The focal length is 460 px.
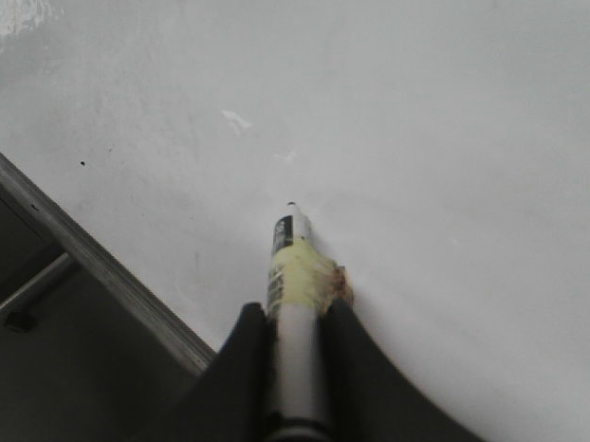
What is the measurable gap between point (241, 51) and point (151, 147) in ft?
0.27

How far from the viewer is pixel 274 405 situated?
0.08 metres

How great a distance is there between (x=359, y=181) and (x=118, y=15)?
19.6cm

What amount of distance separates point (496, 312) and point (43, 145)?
0.31m

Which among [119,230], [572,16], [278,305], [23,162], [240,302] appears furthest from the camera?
[23,162]

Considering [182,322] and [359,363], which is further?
[182,322]

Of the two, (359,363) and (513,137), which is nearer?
(359,363)

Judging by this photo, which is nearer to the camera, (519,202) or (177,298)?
(519,202)

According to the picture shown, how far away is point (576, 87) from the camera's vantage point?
0.559 feet

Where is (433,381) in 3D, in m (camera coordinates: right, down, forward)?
(0.060, 0.069, 0.202)

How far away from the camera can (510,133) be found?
18.2 cm

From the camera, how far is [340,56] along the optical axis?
8.53 inches

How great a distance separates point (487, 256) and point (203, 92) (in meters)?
0.17

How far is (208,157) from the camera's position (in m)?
0.26

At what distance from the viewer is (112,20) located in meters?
0.29

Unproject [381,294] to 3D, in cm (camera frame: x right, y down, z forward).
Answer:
(3.9, 3.3, 21.2)

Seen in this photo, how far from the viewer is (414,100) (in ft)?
0.66

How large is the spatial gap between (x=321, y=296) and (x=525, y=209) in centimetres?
10.9

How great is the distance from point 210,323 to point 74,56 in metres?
0.20

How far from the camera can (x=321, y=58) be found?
22.2cm

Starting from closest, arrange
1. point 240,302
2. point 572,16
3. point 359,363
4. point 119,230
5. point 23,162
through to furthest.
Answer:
point 359,363 < point 572,16 < point 240,302 < point 119,230 < point 23,162

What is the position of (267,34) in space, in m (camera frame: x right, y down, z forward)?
(-0.014, -0.095, 0.236)

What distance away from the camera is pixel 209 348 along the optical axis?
0.845 feet
